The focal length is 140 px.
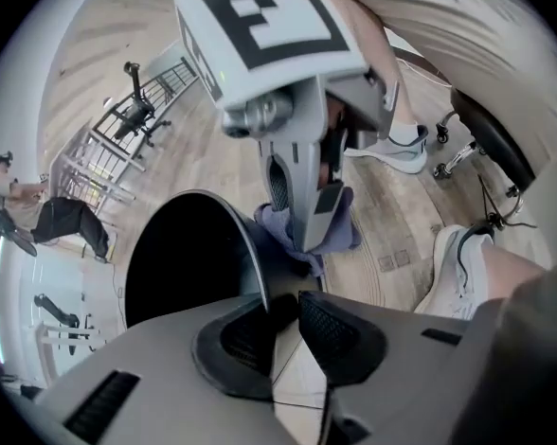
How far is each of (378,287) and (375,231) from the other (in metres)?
0.118

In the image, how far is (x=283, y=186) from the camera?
0.138 meters

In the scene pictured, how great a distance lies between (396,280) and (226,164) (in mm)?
649

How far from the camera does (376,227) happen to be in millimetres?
272

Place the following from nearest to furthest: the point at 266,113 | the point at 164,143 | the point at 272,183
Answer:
the point at 266,113
the point at 272,183
the point at 164,143

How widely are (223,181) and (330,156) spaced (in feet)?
1.642

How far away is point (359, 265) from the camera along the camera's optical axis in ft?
0.858

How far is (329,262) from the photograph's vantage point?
0.287 m

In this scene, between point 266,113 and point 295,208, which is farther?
point 295,208

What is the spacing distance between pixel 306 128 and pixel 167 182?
38.20 inches

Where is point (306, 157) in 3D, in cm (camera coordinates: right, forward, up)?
(1.5, 7.3, 3.6)

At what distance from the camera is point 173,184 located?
2.211 feet

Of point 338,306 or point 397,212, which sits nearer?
point 338,306

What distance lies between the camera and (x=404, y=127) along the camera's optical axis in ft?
0.709

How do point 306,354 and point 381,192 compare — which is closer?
point 306,354

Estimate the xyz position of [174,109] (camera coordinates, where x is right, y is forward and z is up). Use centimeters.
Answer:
(-193.4, 189.7, 207.3)

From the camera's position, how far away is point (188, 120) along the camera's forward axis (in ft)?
3.571

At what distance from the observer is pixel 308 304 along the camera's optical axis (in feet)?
0.291

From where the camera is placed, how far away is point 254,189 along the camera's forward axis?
43.4 cm

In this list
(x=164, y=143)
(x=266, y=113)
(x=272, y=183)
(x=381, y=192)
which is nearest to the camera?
(x=266, y=113)

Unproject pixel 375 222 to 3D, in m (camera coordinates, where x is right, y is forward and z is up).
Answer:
(0.214, 0.277, 0.001)

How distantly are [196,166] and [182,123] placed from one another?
3.432 ft

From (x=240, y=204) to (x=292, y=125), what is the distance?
38.7 centimetres
